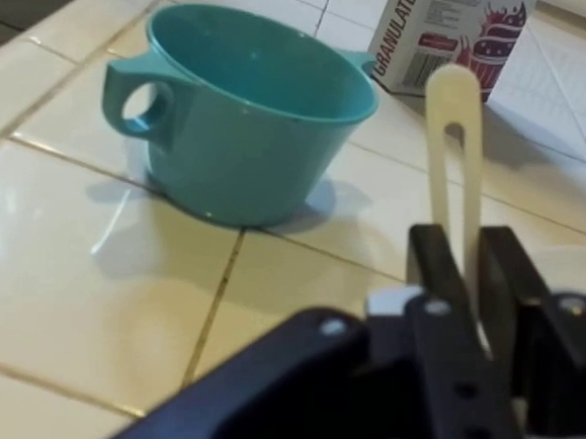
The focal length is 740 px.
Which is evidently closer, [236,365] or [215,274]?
[236,365]

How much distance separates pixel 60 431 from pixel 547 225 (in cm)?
29.6

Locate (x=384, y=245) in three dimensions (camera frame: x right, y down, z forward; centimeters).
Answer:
(4.1, 1.2, 33.4)

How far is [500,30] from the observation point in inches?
19.59

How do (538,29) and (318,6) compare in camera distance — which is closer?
(318,6)

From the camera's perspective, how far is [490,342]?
0.503 ft

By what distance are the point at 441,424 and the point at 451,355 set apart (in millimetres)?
17

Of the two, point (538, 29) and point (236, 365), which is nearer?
point (236, 365)

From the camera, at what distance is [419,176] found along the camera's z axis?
15.91 inches

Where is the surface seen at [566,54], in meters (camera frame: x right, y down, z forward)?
(0.290, -0.176, 0.766)

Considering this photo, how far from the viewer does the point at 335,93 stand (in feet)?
1.093

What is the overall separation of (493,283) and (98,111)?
0.783 feet

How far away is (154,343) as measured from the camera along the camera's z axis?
239 millimetres

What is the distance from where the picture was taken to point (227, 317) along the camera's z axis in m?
0.261

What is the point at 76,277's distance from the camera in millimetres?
252

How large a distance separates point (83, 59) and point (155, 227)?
136mm

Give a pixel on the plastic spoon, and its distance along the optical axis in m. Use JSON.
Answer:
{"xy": [453, 88], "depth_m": 0.202}

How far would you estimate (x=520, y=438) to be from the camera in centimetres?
8.8
